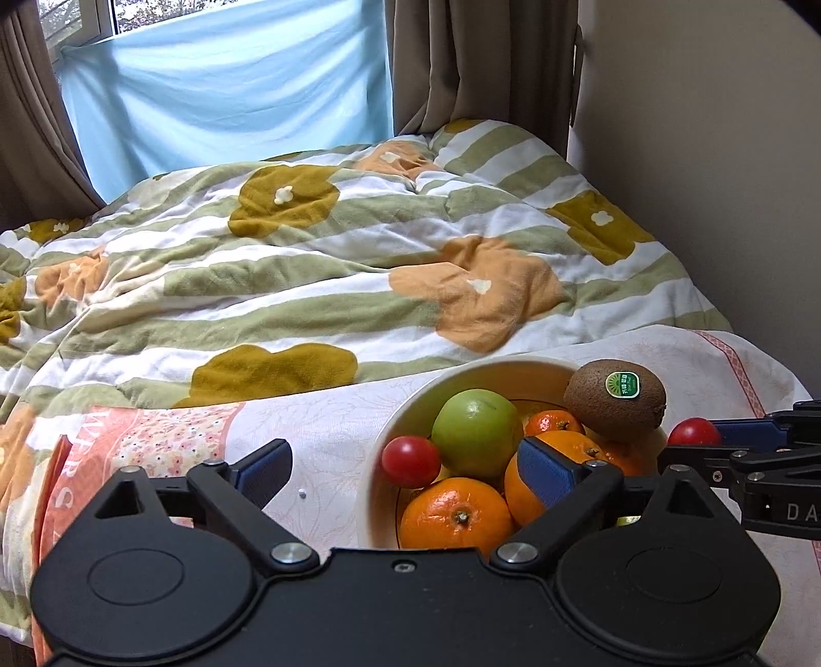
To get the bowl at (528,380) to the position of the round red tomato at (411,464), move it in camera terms 8.1 cm to the left, 4.0 cm down and 5.8 cm back.
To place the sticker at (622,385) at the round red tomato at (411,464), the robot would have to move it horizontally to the left in the image.
